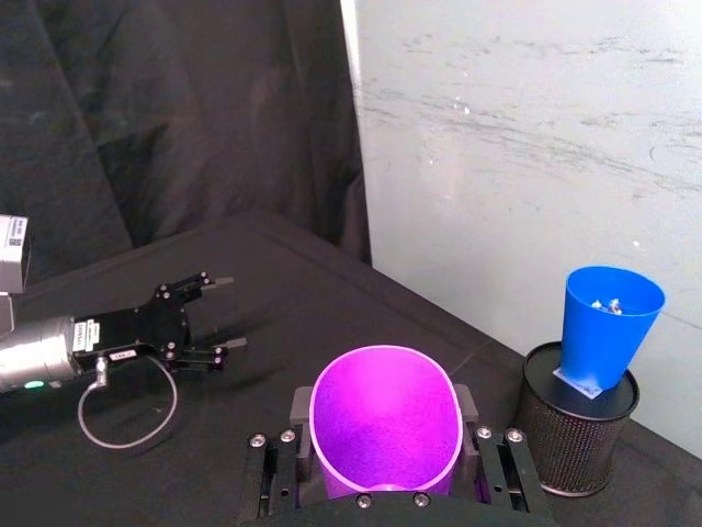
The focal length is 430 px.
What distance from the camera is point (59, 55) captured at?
630 mm

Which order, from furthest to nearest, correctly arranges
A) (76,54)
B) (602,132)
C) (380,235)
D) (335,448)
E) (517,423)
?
(380,235), (76,54), (602,132), (517,423), (335,448)

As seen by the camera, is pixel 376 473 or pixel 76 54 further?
pixel 76 54

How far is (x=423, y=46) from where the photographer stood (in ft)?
2.549

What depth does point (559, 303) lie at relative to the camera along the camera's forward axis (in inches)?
29.39

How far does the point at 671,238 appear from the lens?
22.12 inches

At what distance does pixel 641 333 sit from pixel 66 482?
50.3 cm

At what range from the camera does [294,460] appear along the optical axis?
0.133 meters

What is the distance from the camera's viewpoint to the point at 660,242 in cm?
57.5

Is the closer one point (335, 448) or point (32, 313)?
point (335, 448)

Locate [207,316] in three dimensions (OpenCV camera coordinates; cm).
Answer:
(-19.9, 7.3, 60.4)

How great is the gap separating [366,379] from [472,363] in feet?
1.173

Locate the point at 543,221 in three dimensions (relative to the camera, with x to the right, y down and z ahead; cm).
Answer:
(31.9, -7.1, 71.1)

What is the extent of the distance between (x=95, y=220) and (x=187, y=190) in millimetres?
167

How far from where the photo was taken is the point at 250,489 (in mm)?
124

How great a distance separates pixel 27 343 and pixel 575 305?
1.434ft

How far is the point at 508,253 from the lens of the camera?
0.799 m

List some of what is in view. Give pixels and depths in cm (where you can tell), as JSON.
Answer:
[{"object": "blue cup", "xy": [610, 320], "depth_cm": 28.8}, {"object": "mesh pot", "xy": [577, 435]}]
